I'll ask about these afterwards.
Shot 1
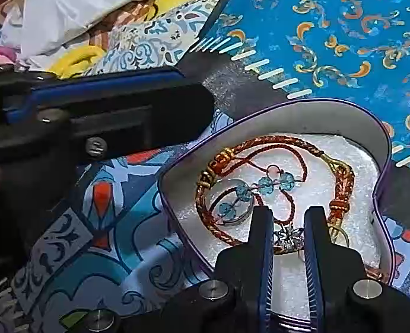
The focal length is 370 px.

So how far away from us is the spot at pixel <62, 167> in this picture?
Around 72 mm.
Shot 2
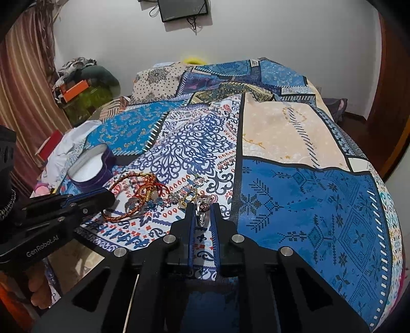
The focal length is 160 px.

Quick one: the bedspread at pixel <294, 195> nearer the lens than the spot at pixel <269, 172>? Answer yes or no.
Yes.
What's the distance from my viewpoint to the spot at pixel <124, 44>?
Around 1072 mm.
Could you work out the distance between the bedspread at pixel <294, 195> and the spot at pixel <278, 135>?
Around 110 mm.
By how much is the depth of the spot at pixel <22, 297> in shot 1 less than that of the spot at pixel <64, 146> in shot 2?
450 mm.
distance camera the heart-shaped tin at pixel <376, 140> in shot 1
Around 143 mm.
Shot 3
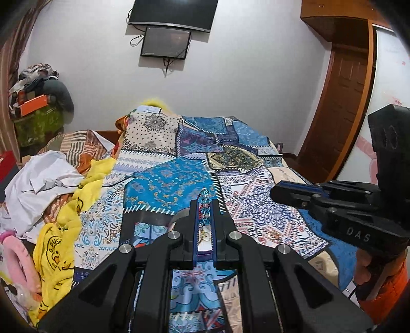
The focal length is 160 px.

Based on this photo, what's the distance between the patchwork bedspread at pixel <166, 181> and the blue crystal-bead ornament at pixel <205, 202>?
Around 104 mm.
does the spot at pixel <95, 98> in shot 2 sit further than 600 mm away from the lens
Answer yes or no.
Yes.
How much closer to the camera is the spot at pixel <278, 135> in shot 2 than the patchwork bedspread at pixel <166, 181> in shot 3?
159 mm.
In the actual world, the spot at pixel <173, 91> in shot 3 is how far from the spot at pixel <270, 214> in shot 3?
Around 1389 mm.
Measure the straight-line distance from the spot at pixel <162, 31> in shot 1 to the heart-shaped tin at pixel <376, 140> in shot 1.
Around 179 mm.
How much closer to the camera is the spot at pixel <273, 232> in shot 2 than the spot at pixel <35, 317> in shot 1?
63 mm.
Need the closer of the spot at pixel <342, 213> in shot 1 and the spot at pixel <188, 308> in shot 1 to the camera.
The spot at pixel <188, 308> in shot 1.
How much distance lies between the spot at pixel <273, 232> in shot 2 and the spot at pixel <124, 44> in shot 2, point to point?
Around 1808 mm.
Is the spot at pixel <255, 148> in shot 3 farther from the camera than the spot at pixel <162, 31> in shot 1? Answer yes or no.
Yes.
